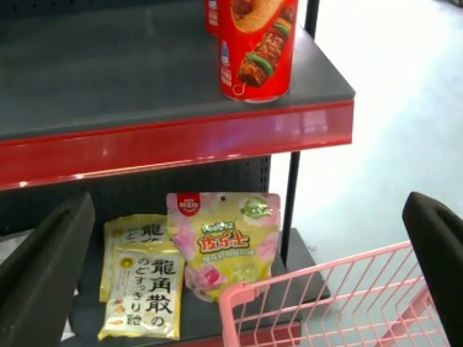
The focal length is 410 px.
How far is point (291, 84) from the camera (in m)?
0.377
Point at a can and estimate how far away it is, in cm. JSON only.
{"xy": [256, 19], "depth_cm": 30.7}
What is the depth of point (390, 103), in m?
2.087
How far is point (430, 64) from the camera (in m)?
2.334
